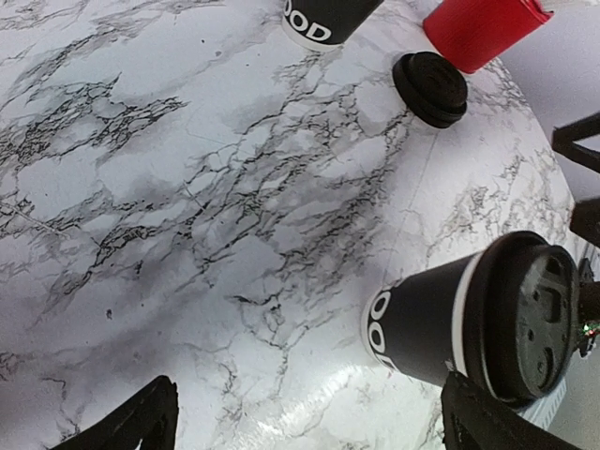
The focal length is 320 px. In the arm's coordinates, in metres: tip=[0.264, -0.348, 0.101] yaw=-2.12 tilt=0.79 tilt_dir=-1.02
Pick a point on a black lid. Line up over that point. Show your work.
Black lid: pixel (432, 88)
Going straight down, the gripper lands at: (244, 358)
Offset right in the image ~ 0.162 m
Offset up in the image ~ 0.227 m
Image right, in the arm's axes = (cos(yaw), sin(yaw)) = (cos(-2.12), sin(-2.12)) = (-0.522, -0.853)
Image up, in the arm's axes = (-sin(yaw), cos(yaw)) = (0.853, -0.522)
Move = offset right * image right + offset up * image up = 0.162 * (-0.522, -0.853) + 0.227 * (0.853, -0.522) = (0.109, -0.257) m
New position = tip + move = (0.264, -0.348) + (0.109, -0.257) = (0.373, -0.605) m
Length of the move = sqrt(0.109**2 + (-0.257)**2) = 0.279 m
Lined up to begin with (within 0.02 m)? 0.279 >= 0.02, so no
